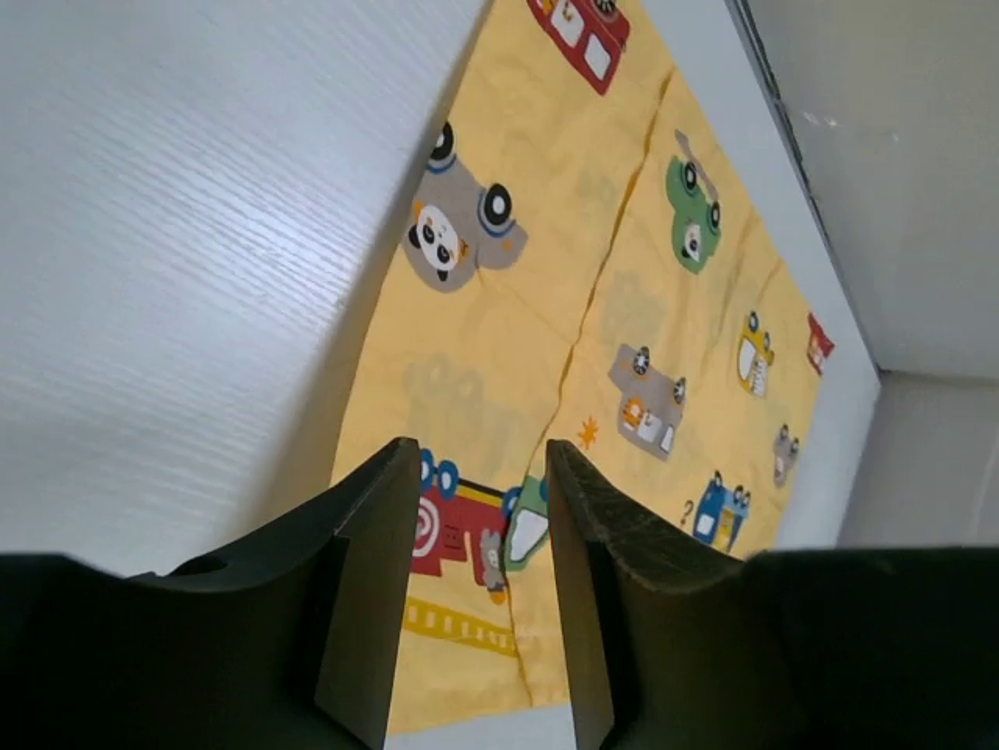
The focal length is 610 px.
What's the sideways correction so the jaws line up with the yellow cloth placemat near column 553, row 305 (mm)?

My estimate is 31 mm right.

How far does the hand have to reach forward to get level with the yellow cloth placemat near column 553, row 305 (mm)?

Close to 145 mm.

